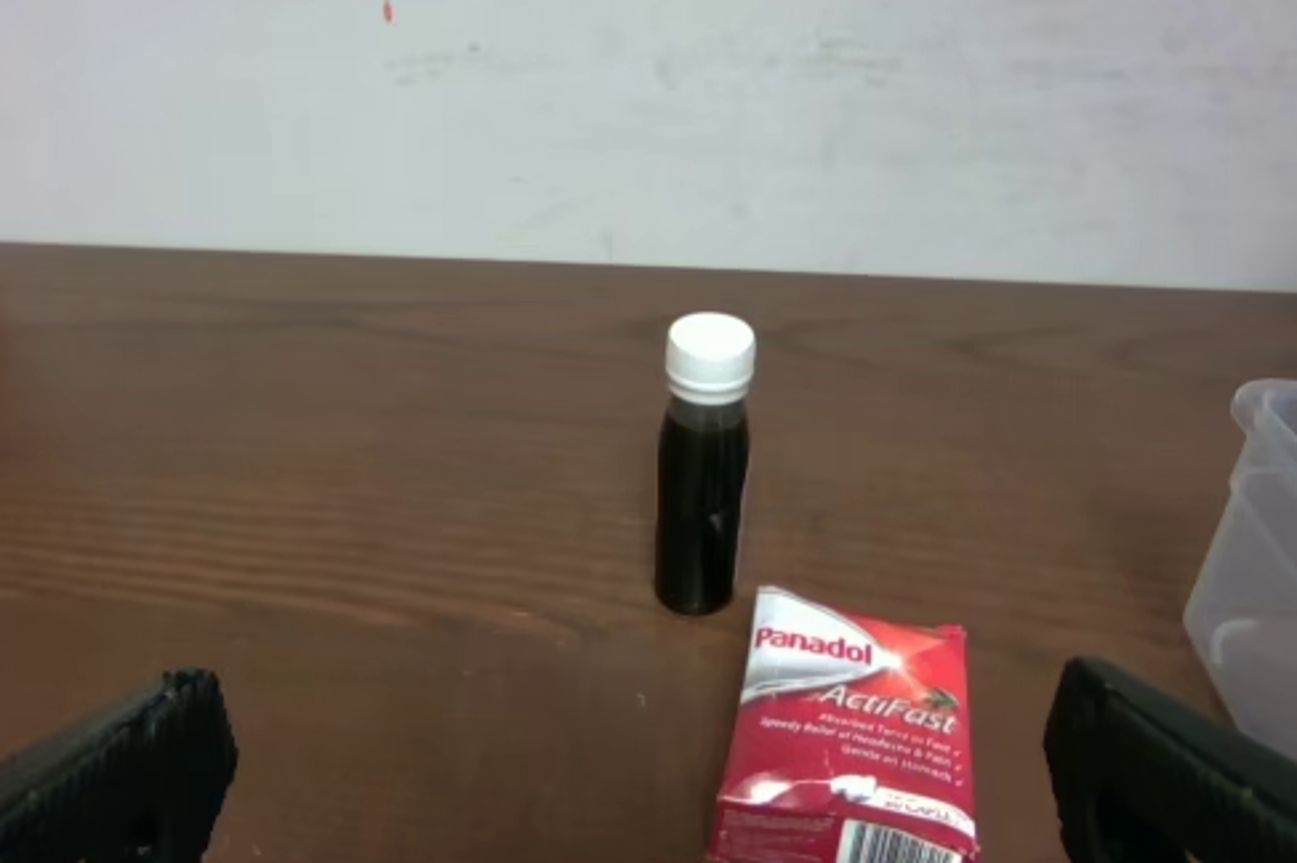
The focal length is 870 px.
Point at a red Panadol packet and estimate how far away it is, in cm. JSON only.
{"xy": [845, 789], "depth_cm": 23.3}
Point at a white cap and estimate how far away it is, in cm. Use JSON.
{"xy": [709, 342], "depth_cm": 28.7}
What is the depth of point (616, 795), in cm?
26.9
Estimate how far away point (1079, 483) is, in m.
0.405
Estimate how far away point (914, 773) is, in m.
0.235
